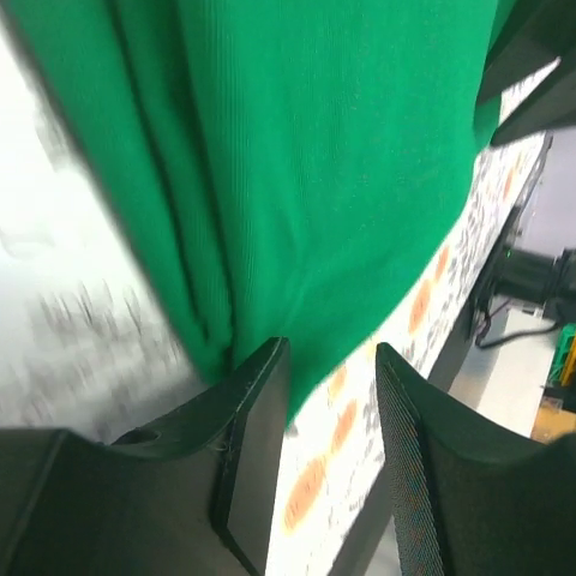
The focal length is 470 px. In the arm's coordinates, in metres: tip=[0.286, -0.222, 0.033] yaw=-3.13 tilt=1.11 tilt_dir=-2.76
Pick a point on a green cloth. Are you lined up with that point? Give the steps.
Green cloth: pixel (282, 149)
Where the gripper would land, going straight down: (281, 333)
Error right in the picture ≈ 0.004 m
Error up in the picture ≈ 0.060 m
Picture right, in the arm's axes = (cos(yaw), sin(yaw)) = (cos(-3.13), sin(-3.13)) = (-1.000, -0.012)
Picture up, in the arm's axes = (-sin(yaw), cos(yaw)) = (0.012, -1.000)
Move = error right · picture right + error up · picture up = 0.004 · (-1.000, -0.012) + 0.060 · (0.012, -1.000) = (-0.003, -0.060) m
New position = tip + move = (0.286, -0.222) + (-0.003, -0.060) = (0.283, -0.282) m
Length of the move = √((-0.003)² + (-0.060)²) = 0.060 m
Lined up (within 0.02 m)? 0.060 ≥ 0.02, so no
